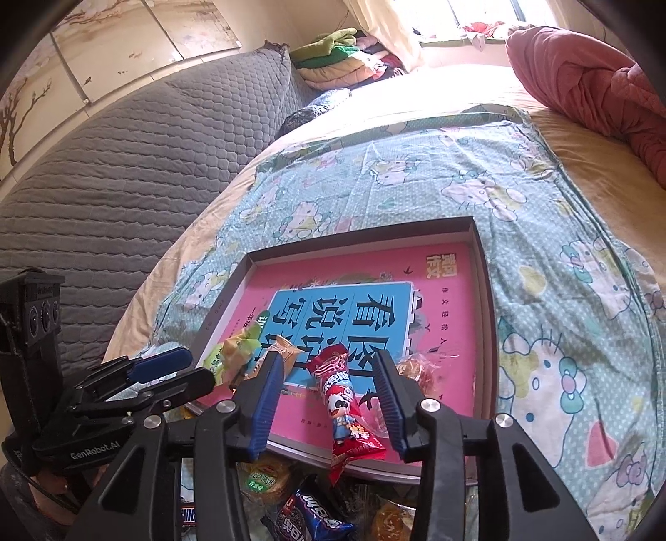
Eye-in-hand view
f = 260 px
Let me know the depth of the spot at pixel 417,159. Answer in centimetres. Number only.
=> 38.2
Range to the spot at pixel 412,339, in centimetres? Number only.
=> 19.8
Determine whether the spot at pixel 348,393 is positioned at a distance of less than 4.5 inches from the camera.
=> no
